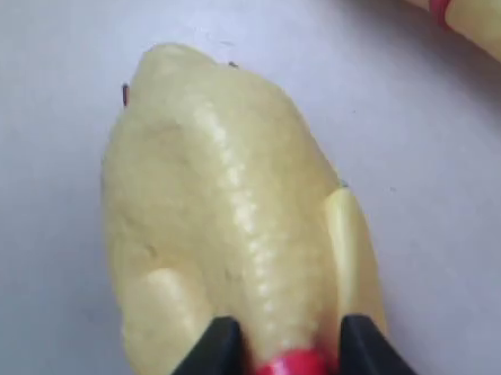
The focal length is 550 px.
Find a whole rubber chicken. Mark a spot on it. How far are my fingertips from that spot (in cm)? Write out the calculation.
Where the fingertips would meet: at (287, 356), depth ≈ 12.0 cm
Whole rubber chicken: at (233, 220), depth ≈ 12.1 cm
Forward = object depth − fingertip depth = 12.1 − 12.0 = 0.1 cm
Right of the fingertips ≈ -1.2 cm
Down from the fingertips ≈ -2.9 cm
Straight-line distance = √(forward² + right² + down²) = √(0.1² + (-1.2)² + (-2.9)²) = 3.1 cm
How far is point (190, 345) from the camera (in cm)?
12.8
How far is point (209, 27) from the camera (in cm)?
32.3
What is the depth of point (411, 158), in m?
0.268
